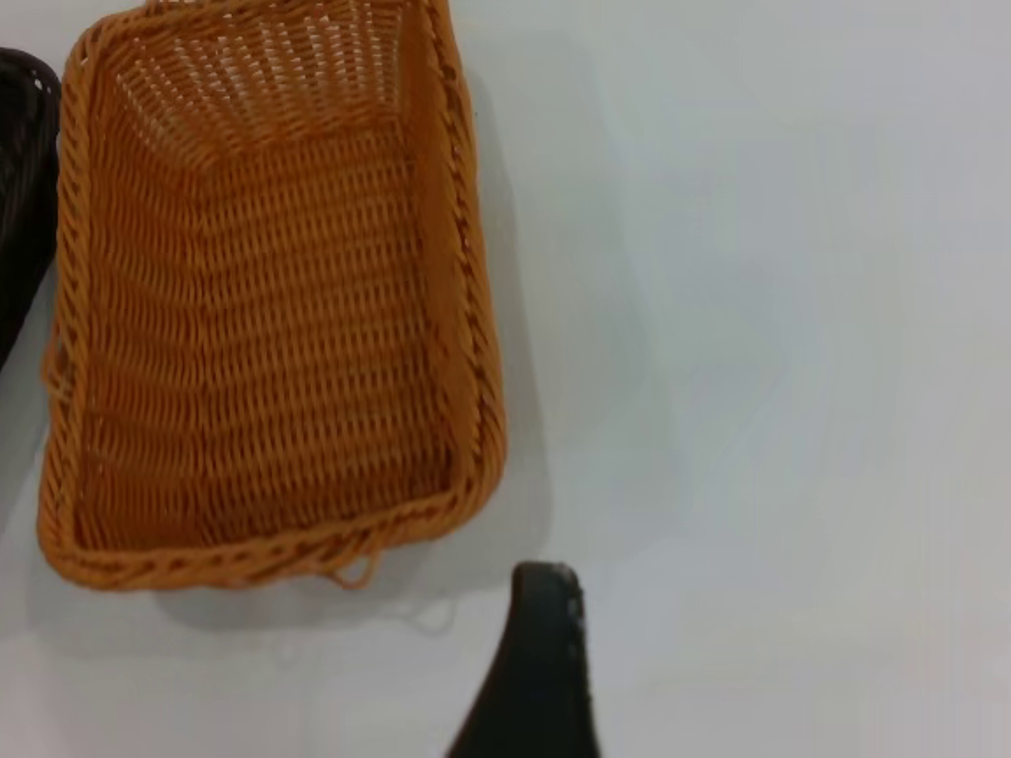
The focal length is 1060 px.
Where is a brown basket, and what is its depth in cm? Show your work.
Position in the image: (272, 376)
Opposite edges: (61, 275), (485, 265)
Size in the image = √((485 - 61)² + (275 - 265)²) = 424 px
Real size ≈ 19.7 cm
Distance = focal length · real size / size in the image = 1060 · 19.7 / 424 = 49.2 cm
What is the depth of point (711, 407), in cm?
48.9
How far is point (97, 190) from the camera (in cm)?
52.2
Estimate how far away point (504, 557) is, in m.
0.481
